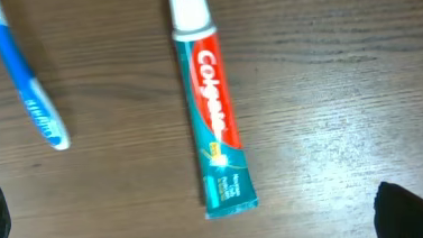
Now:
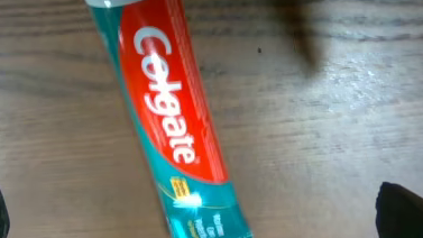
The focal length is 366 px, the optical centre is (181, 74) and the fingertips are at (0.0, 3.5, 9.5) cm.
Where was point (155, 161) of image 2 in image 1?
[201, 129]
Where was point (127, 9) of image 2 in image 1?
[196, 42]
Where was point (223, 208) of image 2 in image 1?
[241, 168]
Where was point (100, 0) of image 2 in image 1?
[182, 38]
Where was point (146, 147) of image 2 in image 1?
[196, 122]
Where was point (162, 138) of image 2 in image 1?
[206, 113]
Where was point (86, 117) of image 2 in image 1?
[158, 112]
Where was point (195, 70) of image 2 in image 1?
[224, 78]
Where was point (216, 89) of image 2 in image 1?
[233, 93]
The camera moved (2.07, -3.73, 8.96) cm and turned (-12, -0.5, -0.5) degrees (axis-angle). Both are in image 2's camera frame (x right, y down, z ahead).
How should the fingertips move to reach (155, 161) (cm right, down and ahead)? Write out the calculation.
Match in image 1: (201, 129)
Lens distortion: small
Without the rotation = (201, 129) rotated by (12, 0.5, 0.5) degrees = (204, 52)
Parallax in y = 52 - 161 = -109 px
Pixels from centre = 52 - 74 = -22 px
Depth = (focal length × move down - pixels from centre × move ahead) / parallax = (366 × (-3.73) - (-22) × 8.96) / (-109) = (-1365.18 - (-197.12)) / (-109) = -1168.06 / (-109) = 10.7 cm
Right of the camera = (x - centre x) × depth / focal length = (155 - 181) × 10.7 / 366 = -0.8 cm
Down from the camera = (y - centre y) × depth / focal length = (161 - 74) × 10.7 / 366 = 2.5 cm
Offset = (right, down, depth) - fingertips = (-0.8, 2.5, 10.7) - (0.0, 3.5, 9.5) = (-0.8, -1.0, 1.2) cm
Between the fingers? maybe
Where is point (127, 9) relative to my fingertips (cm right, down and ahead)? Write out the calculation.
Match in image 1: (196, 42)
Lens distortion: small
Without the rotation = (196, 42) rotated by (12, 0.5, 0.5) degrees = (201, -38)
Parallax in x = 201 - 127 = 74 px
Pixels from centre = 201 - 181 = 20 px
Depth = (focal length × move right - pixels from centre × move ahead) / parallax = (366 × 2.07 - 20 × 8.96) / 74 = (757.62 - 179.2) / 74 = 578.42 / 74 = 7.8 cm
Right of the camera = (x - centre x) × depth / focal length = (127 - 181) × 7.8 / 366 = -1.2 cm
Down from the camera = (y - centre y) × depth / focal length = (9 - 74) × 7.8 / 366 = -1.4 cm
Offset = (right, down, depth) - fingertips = (-1.2, -1.4, 7.8) - (0.0, 3.5, 9.5) = (-1.2, -4.9, -1.7) cm
Between the fingers? no
